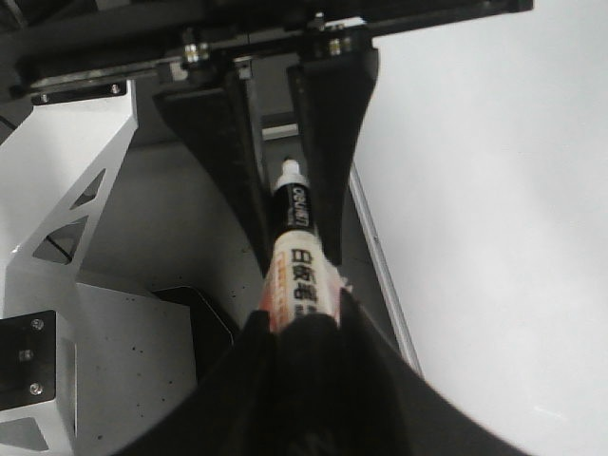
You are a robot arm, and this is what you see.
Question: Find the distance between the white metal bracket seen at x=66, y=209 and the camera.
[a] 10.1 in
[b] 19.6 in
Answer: b

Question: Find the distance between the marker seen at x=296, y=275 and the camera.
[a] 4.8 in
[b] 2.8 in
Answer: a

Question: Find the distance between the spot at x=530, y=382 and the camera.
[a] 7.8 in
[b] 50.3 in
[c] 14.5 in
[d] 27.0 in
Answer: c

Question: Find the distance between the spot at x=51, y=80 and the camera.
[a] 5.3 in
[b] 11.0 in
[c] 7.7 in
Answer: a

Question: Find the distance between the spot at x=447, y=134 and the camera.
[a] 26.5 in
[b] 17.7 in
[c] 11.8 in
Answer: b

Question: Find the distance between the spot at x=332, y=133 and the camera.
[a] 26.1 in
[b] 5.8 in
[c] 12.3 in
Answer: b

